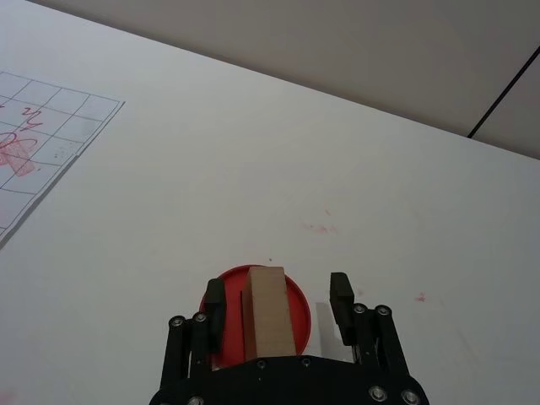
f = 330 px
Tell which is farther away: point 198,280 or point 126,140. Of point 198,280 and point 126,140, the camera is farther from point 126,140.
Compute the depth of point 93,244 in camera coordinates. Measured from the camera, point 93,244 is 22.3 cm away.
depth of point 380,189 Measured from the camera, point 380,189 is 29.5 cm away.
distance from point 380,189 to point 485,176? A straight line from point 380,189 to point 485,176 would be 11.5 cm long.
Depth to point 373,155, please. The camera is separated from point 373,155 by 31.6 cm.
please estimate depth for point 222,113 The range from the camera to point 222,113 is 32.1 cm.
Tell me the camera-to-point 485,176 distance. Relative to the camera, point 485,176 sits at a depth of 32.0 cm.
